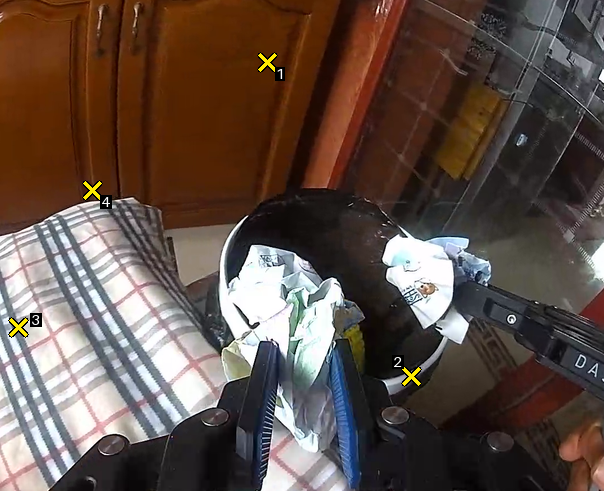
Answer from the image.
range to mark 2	19.8 centimeters
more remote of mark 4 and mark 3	Mark 4
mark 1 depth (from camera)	70.3 centimeters
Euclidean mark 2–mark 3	28.5 centimeters
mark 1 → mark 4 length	51.5 centimeters
